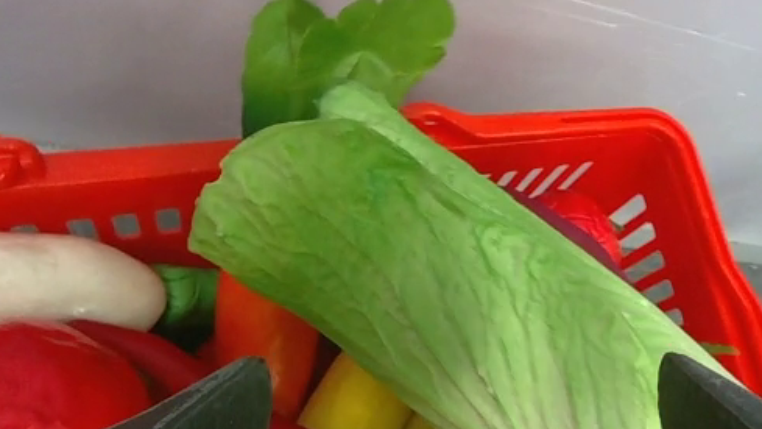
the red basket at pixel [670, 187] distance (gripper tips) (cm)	22
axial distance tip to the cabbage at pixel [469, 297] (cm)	4
